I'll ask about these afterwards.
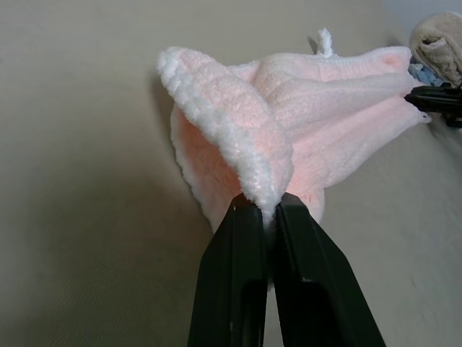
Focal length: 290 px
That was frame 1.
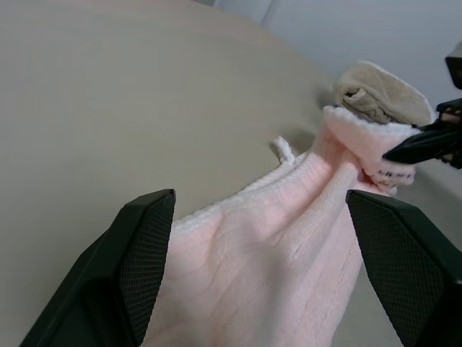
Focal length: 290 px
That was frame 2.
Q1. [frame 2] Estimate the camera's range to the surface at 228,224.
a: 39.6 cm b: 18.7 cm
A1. b

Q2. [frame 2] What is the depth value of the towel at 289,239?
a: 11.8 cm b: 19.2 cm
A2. b

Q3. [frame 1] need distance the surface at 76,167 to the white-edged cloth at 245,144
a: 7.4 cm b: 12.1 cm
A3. a

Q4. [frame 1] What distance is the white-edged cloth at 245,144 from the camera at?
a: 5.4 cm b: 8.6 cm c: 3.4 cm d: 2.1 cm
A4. b

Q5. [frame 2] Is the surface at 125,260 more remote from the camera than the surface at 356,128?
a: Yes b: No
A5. b

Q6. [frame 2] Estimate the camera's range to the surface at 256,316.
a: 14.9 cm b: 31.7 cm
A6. a

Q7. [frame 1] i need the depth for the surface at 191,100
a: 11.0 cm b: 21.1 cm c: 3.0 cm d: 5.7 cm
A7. a

